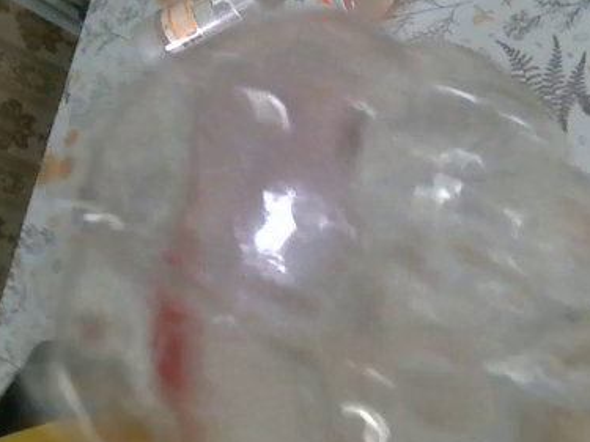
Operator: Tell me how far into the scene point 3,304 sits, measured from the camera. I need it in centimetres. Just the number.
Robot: 74.9
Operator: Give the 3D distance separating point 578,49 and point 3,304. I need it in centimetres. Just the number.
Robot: 67.5
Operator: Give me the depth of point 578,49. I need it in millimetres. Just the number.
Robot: 427
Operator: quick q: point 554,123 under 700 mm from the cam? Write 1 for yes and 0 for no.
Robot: 1
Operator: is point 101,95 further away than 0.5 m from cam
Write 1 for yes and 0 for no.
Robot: 1
